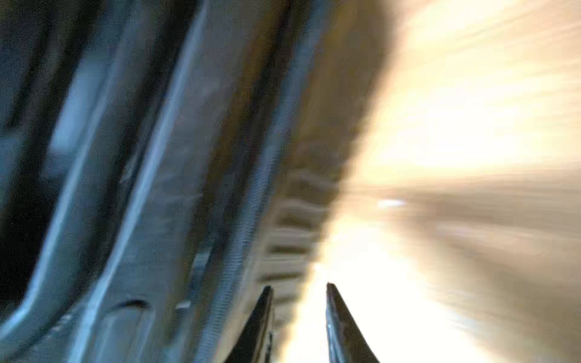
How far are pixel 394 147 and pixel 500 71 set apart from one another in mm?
72

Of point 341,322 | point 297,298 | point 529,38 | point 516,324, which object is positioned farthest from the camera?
point 297,298

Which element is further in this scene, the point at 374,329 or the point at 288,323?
the point at 288,323

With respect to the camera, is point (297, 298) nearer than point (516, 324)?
No

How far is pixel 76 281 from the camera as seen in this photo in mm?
72

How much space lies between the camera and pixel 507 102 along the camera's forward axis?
12.2cm

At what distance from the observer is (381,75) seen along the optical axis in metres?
0.185

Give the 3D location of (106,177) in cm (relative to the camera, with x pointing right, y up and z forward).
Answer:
(-6.5, 0.1, 7.1)

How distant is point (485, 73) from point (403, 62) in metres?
0.059

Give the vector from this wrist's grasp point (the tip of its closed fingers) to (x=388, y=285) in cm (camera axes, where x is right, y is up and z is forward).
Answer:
(6.8, -1.8, 4.7)

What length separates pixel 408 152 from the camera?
154mm

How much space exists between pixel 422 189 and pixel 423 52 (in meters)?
0.107

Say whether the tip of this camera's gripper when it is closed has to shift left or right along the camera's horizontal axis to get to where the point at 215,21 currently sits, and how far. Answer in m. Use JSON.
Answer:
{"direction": "left", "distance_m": 0.027}

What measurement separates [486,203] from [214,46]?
0.159 m

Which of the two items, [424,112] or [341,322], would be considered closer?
[341,322]

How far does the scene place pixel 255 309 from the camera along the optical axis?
0.075 metres

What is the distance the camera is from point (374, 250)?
15.4cm

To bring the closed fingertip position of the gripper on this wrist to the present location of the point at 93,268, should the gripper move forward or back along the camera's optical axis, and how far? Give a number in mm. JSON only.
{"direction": "back", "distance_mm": 23}

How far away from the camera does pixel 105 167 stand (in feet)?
0.232

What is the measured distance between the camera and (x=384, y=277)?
146 mm

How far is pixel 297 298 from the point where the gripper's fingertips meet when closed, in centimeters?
10.1

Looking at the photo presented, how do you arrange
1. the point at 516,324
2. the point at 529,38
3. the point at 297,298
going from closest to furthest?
the point at 516,324 → the point at 529,38 → the point at 297,298

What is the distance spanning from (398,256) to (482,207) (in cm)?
5.6

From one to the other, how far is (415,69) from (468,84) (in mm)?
41

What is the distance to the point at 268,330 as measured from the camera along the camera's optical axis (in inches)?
2.89

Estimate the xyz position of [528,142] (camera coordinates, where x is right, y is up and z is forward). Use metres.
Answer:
(0.131, 0.020, 0.112)

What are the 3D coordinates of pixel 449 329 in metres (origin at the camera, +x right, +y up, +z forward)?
(0.091, -0.079, 0.116)
